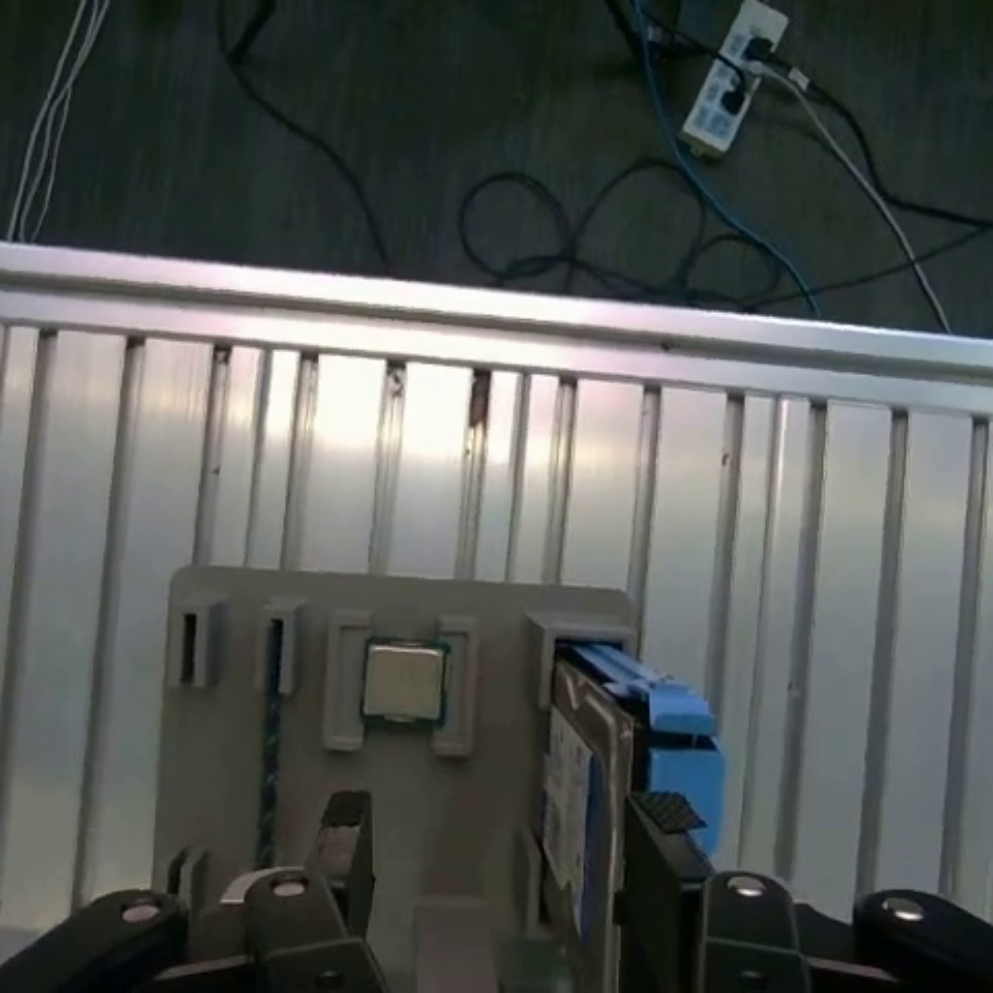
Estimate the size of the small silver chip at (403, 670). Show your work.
Physical span ≈ 3.5 cm
Edge pixels: (403, 642), (403, 723)
Apparent span = 723 − 642 = 81 px
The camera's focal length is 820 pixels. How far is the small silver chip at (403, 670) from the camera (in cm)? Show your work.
Distance from the camera = focal length × physical span / apparent span = 820 × 3.5 / 81 = 35.4 cm
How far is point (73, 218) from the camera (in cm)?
121.0
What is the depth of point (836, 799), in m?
0.378
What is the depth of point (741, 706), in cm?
37.9
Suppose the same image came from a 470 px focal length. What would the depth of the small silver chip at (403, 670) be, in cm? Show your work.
Distance from the camera = focal length × physical span / apparent span = 470 × 3.5 / 81 = 20.3 cm
